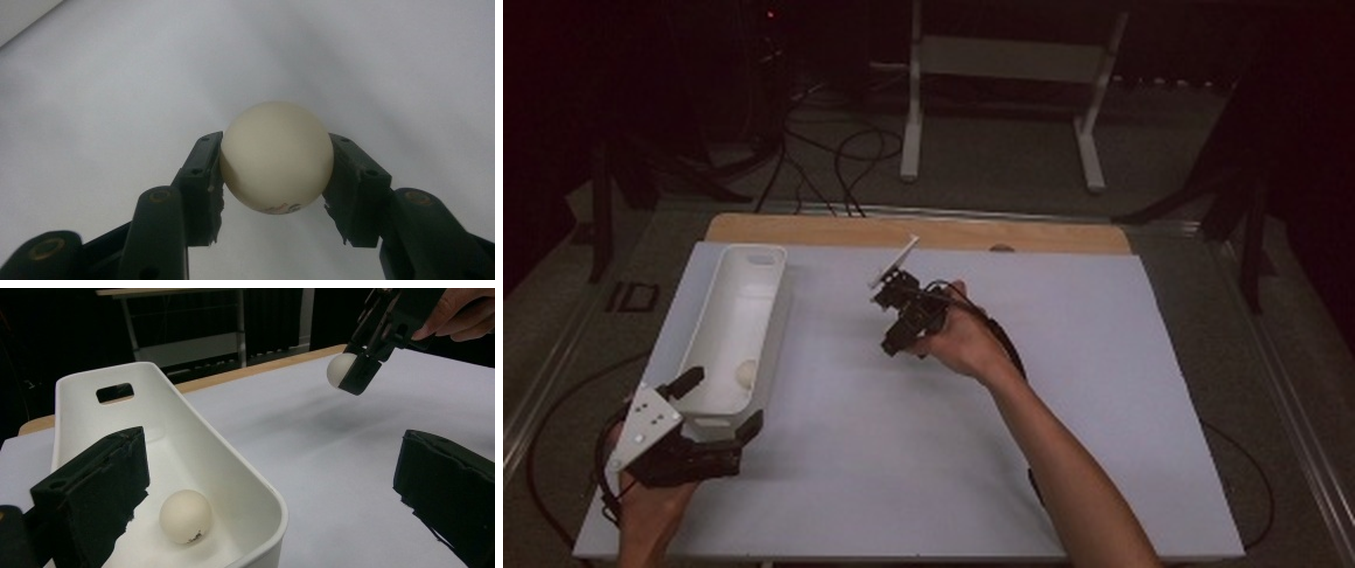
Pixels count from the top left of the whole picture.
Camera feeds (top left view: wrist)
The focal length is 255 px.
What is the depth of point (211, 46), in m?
0.186
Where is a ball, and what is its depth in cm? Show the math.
Location: (277, 158)
Opposite edges: (221, 158), (332, 158)
Apparent span = 332 - 221 = 111 px
Actual span ≈ 3.8 cm
Depth = focal length * actual span / apparent span = 255 * 3.8 / 111 = 8.7 cm
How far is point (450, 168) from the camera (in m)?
0.177
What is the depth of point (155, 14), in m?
0.188
